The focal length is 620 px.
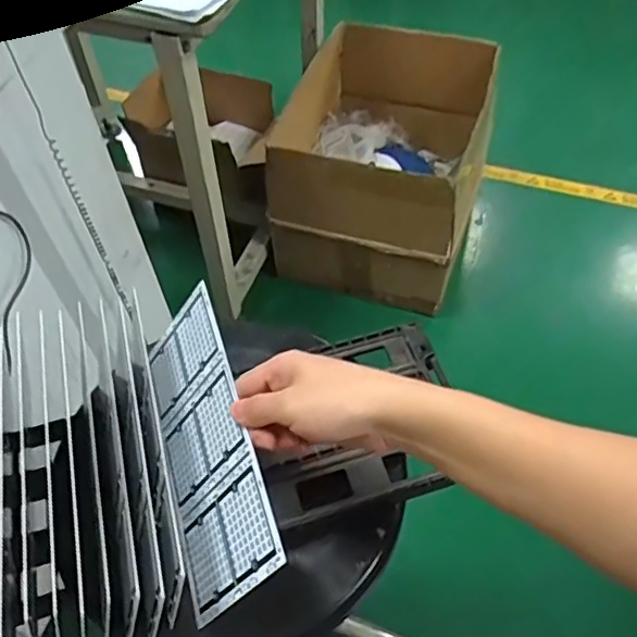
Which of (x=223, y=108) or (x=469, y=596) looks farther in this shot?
(x=223, y=108)

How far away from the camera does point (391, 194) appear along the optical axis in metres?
1.216

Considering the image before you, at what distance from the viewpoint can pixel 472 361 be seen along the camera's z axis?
4.999 feet

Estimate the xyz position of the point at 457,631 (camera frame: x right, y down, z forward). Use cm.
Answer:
(21.1, 47.7, 93.9)

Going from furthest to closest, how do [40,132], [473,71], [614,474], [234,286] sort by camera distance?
1. [473,71]
2. [234,286]
3. [40,132]
4. [614,474]

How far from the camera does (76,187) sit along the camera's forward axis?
74.8 cm

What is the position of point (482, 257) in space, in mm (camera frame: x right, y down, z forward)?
(443, -166, 1667)

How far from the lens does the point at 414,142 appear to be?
169.8cm

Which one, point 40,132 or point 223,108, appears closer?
point 40,132

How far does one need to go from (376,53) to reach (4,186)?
1159 millimetres

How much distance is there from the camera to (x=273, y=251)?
1476 millimetres

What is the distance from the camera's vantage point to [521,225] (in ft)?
5.361

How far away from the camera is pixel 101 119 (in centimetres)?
187.8

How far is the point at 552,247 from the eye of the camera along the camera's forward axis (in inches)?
63.59

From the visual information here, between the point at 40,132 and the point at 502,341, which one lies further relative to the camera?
the point at 502,341

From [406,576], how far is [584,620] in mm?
256

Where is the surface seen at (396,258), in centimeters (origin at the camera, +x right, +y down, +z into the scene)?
(16.7, -13.0, 132.4)

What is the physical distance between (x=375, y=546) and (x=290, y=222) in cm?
93.5

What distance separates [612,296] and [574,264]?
12.2cm

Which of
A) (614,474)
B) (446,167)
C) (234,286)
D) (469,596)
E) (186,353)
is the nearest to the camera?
(614,474)

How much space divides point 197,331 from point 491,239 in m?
1.285

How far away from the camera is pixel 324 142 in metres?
1.533

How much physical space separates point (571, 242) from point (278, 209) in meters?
0.804
